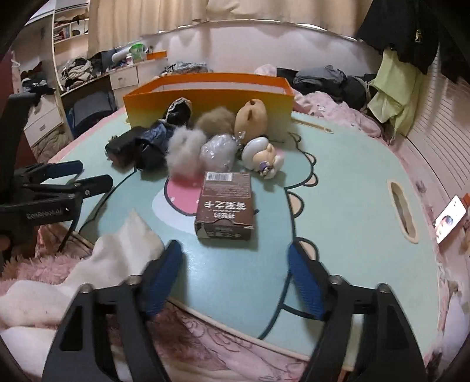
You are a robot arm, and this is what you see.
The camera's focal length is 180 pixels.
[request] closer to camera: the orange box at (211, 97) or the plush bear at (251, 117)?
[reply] the plush bear
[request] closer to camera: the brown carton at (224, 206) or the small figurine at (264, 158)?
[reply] the brown carton
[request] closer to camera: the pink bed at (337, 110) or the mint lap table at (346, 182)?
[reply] the mint lap table
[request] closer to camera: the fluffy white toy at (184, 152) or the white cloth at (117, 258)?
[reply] the white cloth
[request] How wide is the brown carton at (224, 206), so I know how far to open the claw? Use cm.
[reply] roughly 4.0 cm
